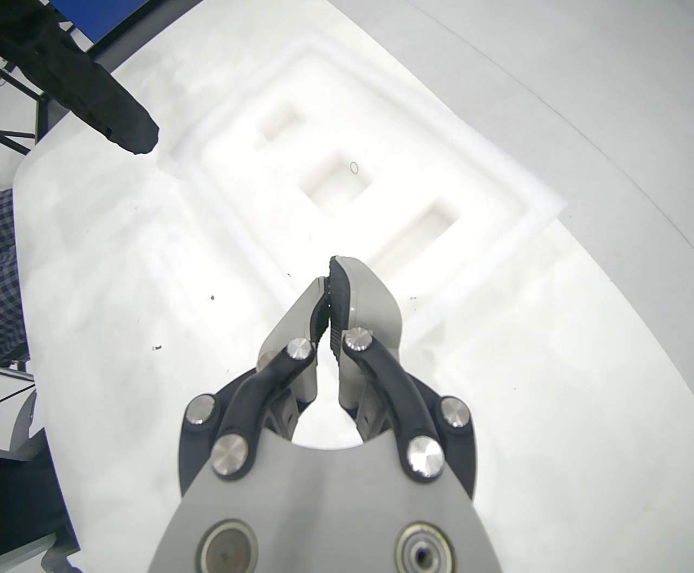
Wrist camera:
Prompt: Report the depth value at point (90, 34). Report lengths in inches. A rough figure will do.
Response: 32

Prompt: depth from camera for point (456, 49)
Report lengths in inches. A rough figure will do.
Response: 38

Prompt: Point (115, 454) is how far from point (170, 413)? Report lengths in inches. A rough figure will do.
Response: 3

